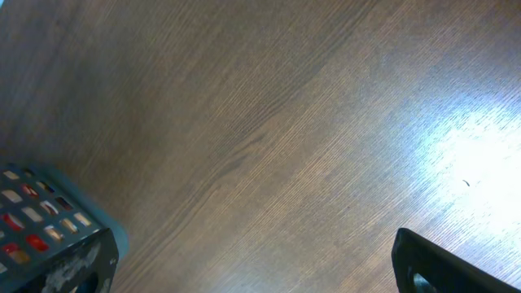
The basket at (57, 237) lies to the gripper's left.
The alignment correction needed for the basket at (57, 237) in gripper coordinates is 24.7 cm left and 16.4 cm down.
